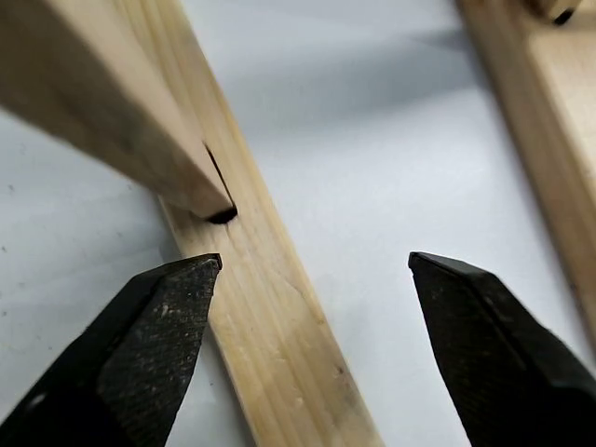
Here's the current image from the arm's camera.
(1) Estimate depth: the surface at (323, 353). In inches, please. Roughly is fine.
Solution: 4
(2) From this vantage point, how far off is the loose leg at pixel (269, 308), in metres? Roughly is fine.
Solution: 0.10
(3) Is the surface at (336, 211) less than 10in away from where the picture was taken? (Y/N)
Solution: Y
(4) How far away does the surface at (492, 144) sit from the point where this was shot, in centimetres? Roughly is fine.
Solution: 15
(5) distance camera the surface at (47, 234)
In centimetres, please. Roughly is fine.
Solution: 11
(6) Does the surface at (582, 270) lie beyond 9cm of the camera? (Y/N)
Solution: Y
